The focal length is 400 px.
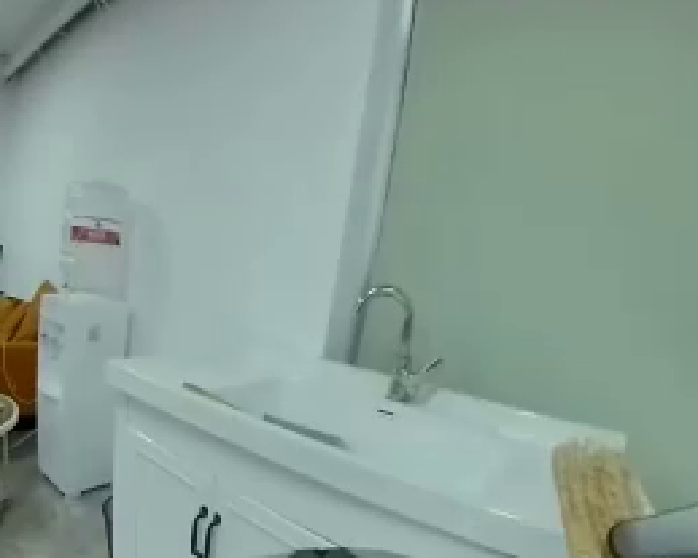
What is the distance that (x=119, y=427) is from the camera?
2.556 ft

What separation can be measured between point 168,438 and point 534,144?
114.5cm

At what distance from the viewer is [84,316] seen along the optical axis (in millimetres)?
1400

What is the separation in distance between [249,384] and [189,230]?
0.785 metres

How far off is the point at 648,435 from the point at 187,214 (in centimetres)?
159.2

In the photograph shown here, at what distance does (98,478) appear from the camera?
1.418 metres

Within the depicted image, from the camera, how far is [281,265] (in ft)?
3.948

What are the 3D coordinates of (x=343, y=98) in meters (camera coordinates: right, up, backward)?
(-0.010, 0.529, -1.174)

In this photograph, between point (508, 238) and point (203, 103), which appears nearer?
point (508, 238)

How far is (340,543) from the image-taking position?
49.0 cm

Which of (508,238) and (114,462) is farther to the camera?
(508,238)

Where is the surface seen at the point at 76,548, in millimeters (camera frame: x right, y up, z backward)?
(-940, -905, -1024)

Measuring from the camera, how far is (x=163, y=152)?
5.293 feet

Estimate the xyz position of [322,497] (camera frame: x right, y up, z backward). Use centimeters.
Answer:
(-3.4, -30.3, -51.2)

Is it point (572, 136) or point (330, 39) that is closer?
point (572, 136)

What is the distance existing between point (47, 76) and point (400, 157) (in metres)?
3.181

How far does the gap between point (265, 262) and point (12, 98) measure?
12.840 ft

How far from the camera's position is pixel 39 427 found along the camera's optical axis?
140.5cm

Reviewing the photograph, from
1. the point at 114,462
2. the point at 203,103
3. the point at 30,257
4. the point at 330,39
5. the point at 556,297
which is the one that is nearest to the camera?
the point at 114,462

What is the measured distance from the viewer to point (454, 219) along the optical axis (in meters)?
1.145

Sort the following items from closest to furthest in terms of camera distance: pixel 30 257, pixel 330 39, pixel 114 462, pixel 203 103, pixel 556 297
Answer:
1. pixel 114 462
2. pixel 556 297
3. pixel 330 39
4. pixel 203 103
5. pixel 30 257

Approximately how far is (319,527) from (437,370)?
2.155 feet

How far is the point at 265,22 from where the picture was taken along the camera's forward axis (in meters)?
1.398
